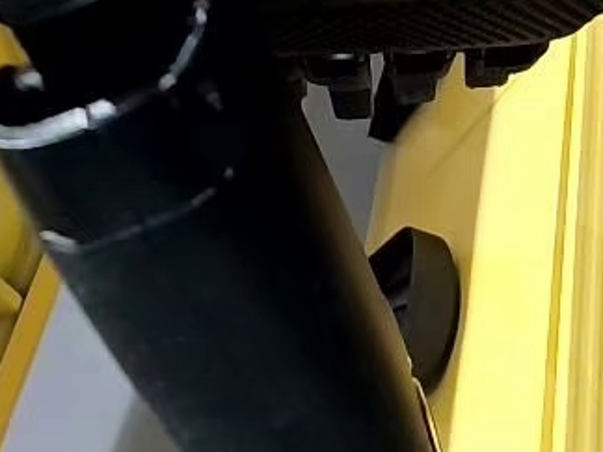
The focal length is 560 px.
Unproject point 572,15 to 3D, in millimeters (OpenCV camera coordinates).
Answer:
(32, -25, 65)

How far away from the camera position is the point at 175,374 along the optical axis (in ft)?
0.212

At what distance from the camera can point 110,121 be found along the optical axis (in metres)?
0.052

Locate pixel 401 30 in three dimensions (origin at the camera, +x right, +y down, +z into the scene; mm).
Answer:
(12, -23, 68)

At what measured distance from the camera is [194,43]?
0.173 feet

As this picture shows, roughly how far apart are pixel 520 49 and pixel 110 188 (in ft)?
0.238

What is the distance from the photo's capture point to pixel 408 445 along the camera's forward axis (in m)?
0.079

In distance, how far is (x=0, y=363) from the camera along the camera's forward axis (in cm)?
44.6

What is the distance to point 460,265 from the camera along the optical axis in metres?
0.405

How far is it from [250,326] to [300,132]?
0.85 inches

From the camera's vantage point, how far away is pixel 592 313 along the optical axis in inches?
11.09

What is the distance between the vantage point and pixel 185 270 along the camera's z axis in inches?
2.26

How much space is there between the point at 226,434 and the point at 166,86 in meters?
0.042

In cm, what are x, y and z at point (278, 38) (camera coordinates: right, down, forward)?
(-0.3, -2.2, 7.0)

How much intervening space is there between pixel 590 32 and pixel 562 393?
24.0 centimetres

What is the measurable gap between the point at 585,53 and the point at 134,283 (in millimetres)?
371

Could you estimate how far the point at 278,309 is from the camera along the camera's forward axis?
61 mm
